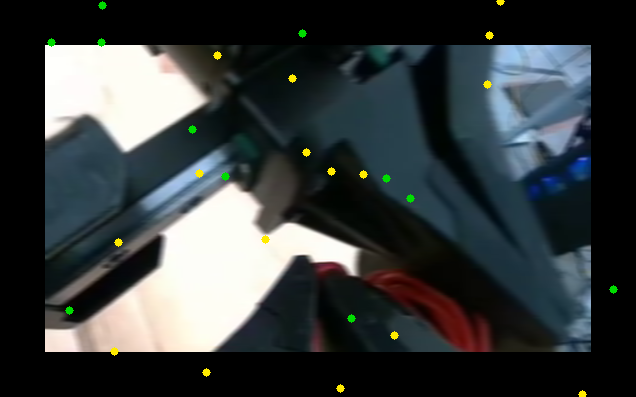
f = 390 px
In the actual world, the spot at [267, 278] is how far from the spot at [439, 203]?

0.261 metres

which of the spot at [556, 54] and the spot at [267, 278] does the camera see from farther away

The spot at [556, 54]

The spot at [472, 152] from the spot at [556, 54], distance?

4.876 metres

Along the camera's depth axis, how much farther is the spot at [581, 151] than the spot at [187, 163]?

2.050 metres

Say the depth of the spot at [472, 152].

0.089 metres

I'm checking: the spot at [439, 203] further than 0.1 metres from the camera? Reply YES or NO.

NO

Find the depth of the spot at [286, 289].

0.084 metres

